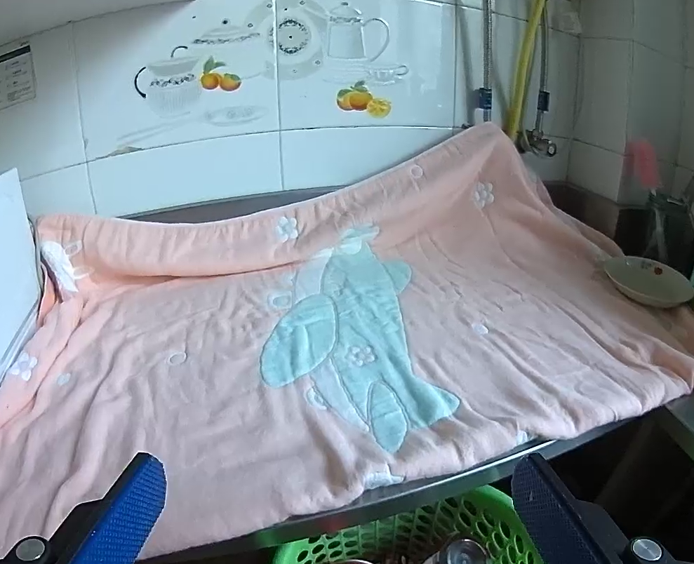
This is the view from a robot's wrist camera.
**Question:** Camera-to-pixel <384, 468> range?
**Answer:** 32.6 centimetres

**Question:** Which sits closer to the camera, pixel <363, 186> or pixel <508, 334>, in this frame?
**Answer:** Pixel <508, 334>

**Question:** please estimate depth for pixel <679, 123>
**Answer:** 73.9 centimetres

**Question:** Estimate how far pixel <679, 123> lies from pixel <384, 468> in the physical scene.
**Answer:** 100.7 centimetres

**Question:** What is the Euclidean distance between pixel <182, 176> and pixel <464, 144>?
**Answer:** 49.2 centimetres

**Question:** depth from camera for pixel <182, 176>
**Answer:** 66.9 centimetres

**Question:** Tell me how far it is between pixel <508, 334> and pixel <490, 164>.
**Answer:** 35.7 centimetres

